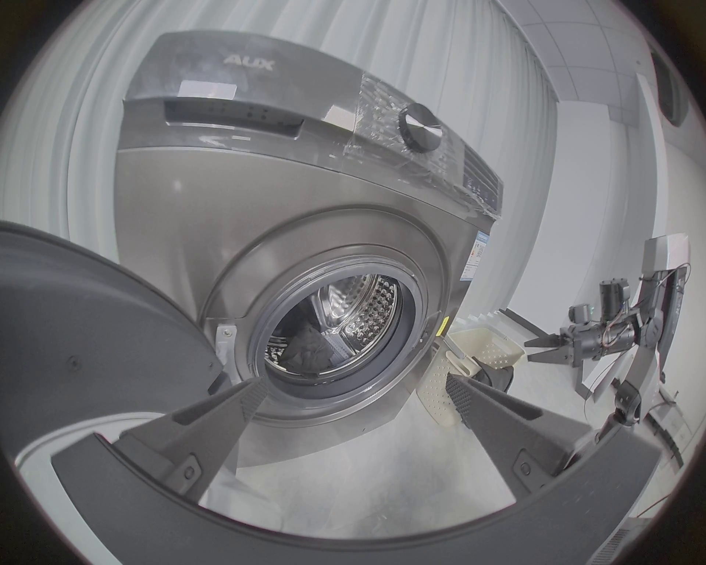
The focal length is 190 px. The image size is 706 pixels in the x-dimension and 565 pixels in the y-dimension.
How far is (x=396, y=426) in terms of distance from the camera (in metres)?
0.619

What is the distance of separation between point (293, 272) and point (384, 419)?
0.640 metres

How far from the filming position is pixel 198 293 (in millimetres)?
162

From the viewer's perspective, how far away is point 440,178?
0.223 meters

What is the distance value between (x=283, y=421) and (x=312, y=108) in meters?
0.489

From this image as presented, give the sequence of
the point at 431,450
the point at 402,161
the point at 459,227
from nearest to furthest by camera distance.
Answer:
the point at 402,161 → the point at 459,227 → the point at 431,450

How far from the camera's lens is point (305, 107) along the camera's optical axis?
0.406 ft

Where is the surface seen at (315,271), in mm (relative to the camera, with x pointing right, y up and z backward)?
(-43, 12, -221)

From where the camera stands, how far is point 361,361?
45.7 centimetres

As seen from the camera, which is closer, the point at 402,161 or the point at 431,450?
the point at 402,161

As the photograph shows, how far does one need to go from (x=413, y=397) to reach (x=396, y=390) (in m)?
0.394

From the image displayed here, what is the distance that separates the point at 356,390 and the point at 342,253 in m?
0.326

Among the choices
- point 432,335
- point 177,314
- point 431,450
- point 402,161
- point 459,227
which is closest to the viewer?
point 177,314

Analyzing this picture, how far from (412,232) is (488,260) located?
1497 millimetres

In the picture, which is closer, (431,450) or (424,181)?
(424,181)

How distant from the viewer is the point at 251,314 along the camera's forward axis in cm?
20.7

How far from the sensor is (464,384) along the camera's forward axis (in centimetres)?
7.5

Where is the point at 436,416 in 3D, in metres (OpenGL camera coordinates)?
(0.344, -0.555, -0.644)

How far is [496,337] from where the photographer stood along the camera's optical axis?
2.508 ft

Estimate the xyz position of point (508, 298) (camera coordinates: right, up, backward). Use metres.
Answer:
(1.961, -0.219, -1.975)

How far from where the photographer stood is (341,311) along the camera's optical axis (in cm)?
66.6

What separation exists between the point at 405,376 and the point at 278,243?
17.93 inches

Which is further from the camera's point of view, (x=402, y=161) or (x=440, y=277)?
(x=440, y=277)
